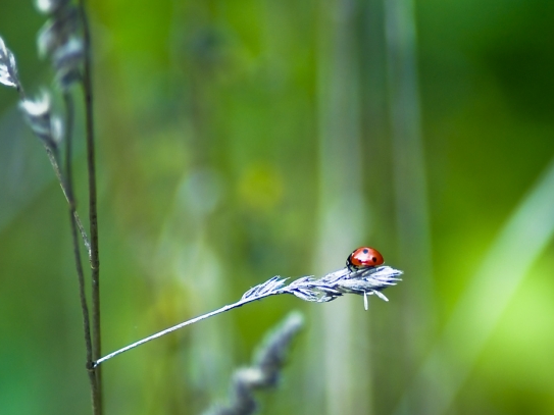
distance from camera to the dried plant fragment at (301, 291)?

17.4 cm.

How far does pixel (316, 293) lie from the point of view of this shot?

Depth: 17.4 cm.

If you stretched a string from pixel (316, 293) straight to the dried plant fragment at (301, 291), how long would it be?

Best guess: 0.3 cm.

